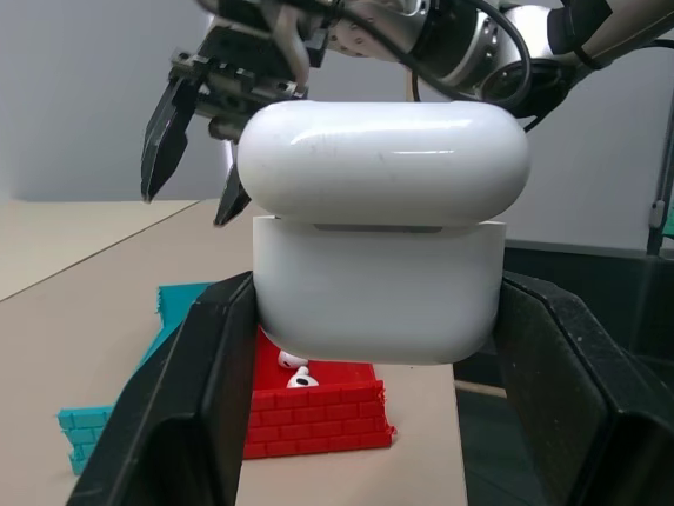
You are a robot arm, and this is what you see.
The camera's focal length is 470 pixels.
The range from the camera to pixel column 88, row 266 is four hundred seventy-nine millimetres.
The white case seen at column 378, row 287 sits eighty-eight millimetres from the camera.
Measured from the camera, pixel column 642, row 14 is two hundred seventy-four millimetres away.
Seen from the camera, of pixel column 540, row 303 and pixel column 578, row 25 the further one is pixel column 578, row 25.
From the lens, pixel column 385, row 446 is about two hundred nine millimetres away.
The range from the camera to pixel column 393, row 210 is seventy-eight millimetres.
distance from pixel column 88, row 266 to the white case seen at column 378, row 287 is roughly four hundred seventy-six millimetres
